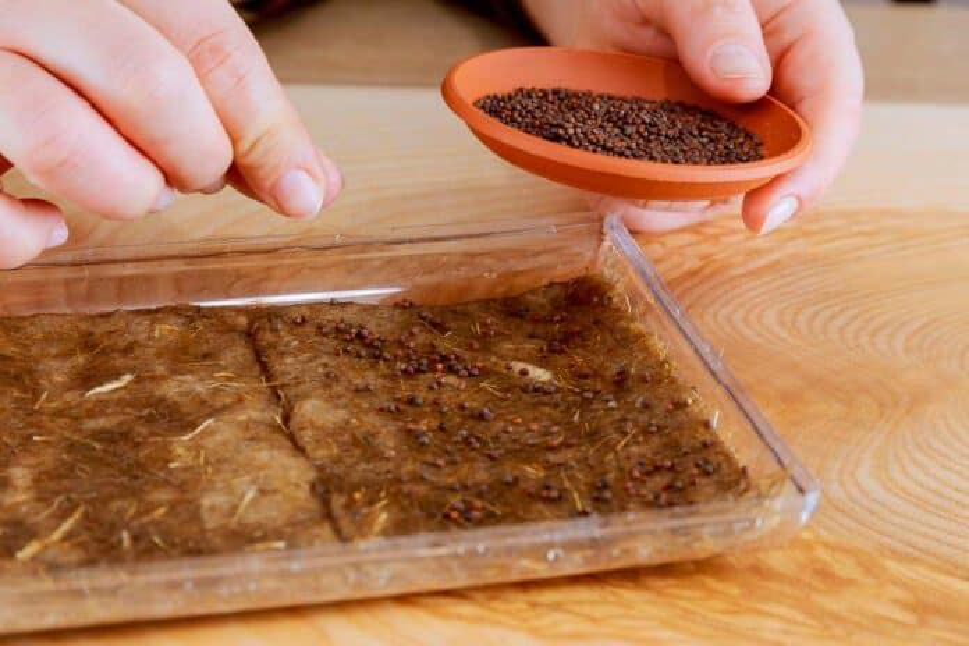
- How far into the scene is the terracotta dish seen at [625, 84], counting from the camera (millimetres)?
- 486 mm
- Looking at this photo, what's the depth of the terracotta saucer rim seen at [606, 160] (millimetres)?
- 425 mm
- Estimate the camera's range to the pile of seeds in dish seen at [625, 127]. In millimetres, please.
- 452 mm
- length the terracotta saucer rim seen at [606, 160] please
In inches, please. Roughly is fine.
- 3 in
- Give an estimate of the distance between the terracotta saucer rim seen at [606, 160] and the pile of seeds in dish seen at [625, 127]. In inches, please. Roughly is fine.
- 1 in
